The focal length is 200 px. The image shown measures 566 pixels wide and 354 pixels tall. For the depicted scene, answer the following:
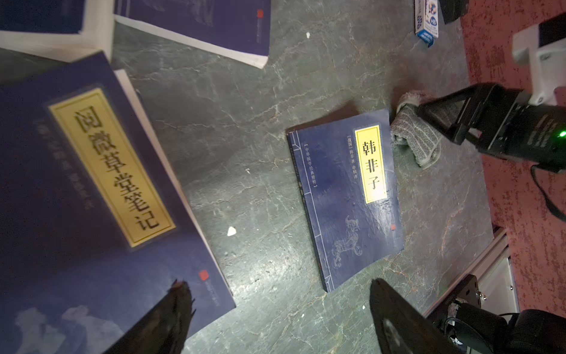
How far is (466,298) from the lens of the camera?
1.286 feet

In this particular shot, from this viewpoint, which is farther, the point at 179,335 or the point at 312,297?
the point at 312,297

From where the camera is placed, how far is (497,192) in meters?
0.518

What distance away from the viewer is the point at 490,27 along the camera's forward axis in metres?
0.463

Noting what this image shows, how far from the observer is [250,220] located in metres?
0.211

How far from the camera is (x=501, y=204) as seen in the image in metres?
0.517

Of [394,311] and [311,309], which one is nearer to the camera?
[394,311]

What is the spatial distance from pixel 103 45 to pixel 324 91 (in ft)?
0.725

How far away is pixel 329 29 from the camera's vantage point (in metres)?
0.272

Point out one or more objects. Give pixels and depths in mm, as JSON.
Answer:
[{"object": "crumpled grey striped terry cloth", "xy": [413, 137], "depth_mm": 301}]

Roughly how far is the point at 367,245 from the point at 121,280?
0.859 feet

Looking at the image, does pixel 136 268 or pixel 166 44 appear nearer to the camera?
pixel 136 268

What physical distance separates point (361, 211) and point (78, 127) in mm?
280

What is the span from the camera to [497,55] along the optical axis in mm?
463

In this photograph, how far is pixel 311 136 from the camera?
241 mm

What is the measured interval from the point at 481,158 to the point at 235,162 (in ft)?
1.901

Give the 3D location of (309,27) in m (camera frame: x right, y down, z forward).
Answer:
(0.034, -0.178, 0.256)

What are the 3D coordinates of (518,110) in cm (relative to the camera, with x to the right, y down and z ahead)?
(25.6, -6.8, 22.3)
